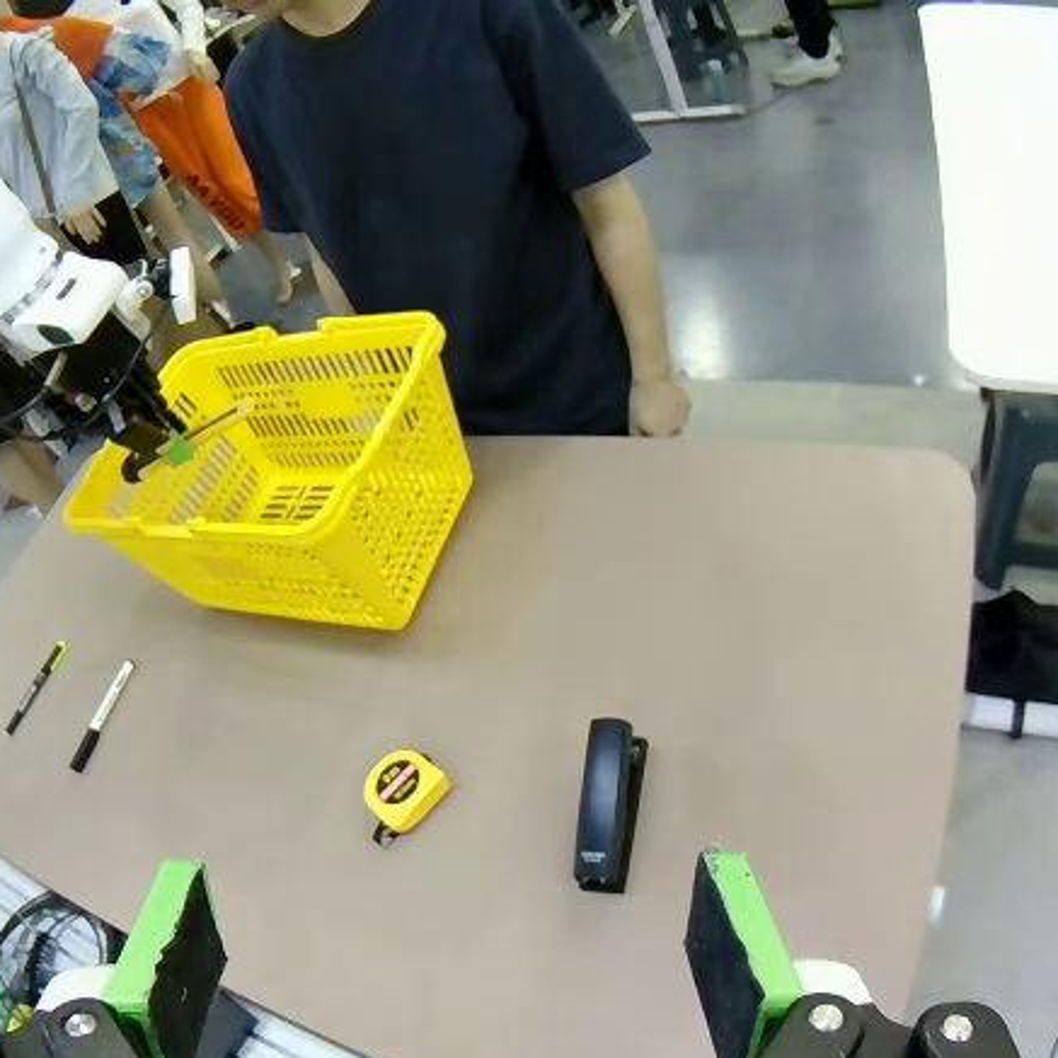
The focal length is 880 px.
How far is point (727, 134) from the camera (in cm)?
285.1
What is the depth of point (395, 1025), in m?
0.585
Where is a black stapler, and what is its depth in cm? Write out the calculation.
Location: (616, 756)
Endpoints: (597, 889), (621, 721)
Span in pixels = sqrt((621 - 597)^2 + (889 - 721)^2) = 170 px
True span ≈ 11.6 cm
Distance = focal length * true span / span in pixels = 880 * 11.6 / 170 = 60.0 cm
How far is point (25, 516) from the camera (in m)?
3.094
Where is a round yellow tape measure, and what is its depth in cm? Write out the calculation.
Location: (405, 785)
Endpoints: (377, 814), (430, 761)
Span in pixels = sqrt((430 - 377)^2 + (814 - 761)^2) = 75 px
True span ≈ 5.9 cm
Distance = focal length * true span / span in pixels = 880 * 5.9 / 75 = 69.2 cm
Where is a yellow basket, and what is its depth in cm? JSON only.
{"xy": [357, 473], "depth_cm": 65.3}
